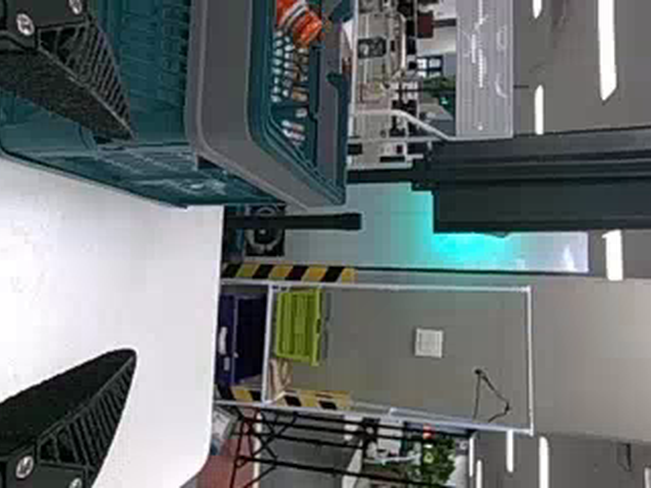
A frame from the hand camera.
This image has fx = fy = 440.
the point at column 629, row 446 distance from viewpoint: 2757 mm.
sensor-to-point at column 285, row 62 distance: 632 mm.
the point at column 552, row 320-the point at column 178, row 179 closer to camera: The point at column 178, row 179.
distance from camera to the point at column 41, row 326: 414 mm.
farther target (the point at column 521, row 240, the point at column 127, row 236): The point at column 521, row 240.
